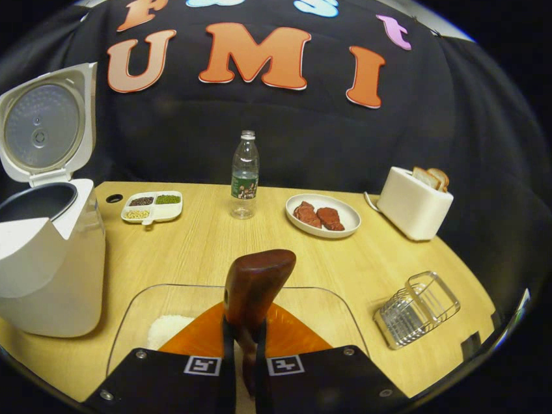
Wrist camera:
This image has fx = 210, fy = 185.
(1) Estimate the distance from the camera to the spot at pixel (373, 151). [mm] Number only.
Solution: 772
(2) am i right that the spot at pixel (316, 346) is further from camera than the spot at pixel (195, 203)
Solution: nope
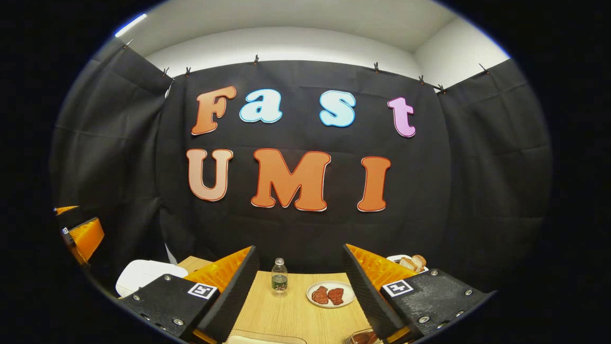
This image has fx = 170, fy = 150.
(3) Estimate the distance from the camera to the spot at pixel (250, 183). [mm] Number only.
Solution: 794
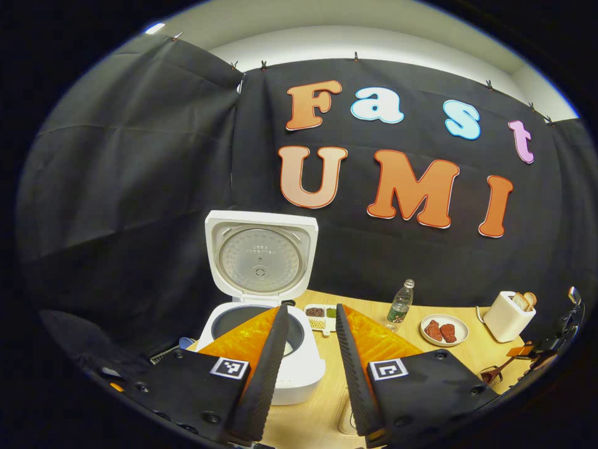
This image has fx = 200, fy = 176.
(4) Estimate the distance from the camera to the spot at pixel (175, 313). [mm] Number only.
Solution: 730
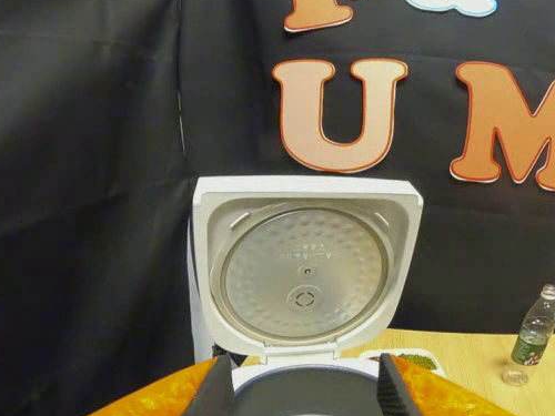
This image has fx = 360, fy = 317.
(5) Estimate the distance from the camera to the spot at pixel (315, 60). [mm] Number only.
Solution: 808
